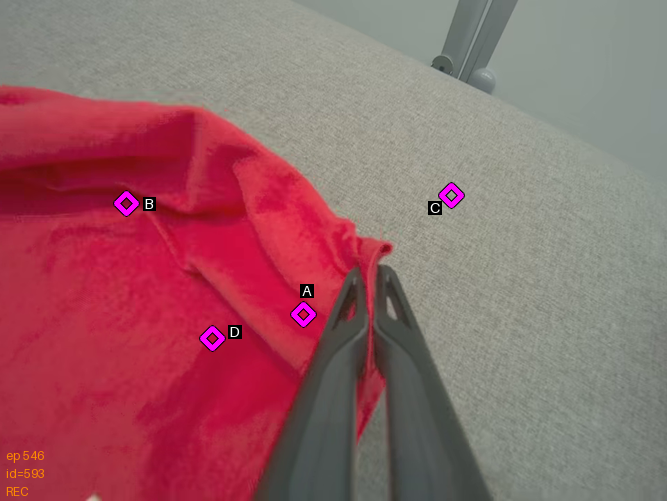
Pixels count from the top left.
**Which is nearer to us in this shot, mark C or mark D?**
Pretty sure it's mark D.

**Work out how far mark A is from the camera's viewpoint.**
Depth: 5.0 in.

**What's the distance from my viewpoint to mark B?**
Roughly 5.9 in from the viewpoint.

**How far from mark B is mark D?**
Roughly 2.8 in in a straight line.

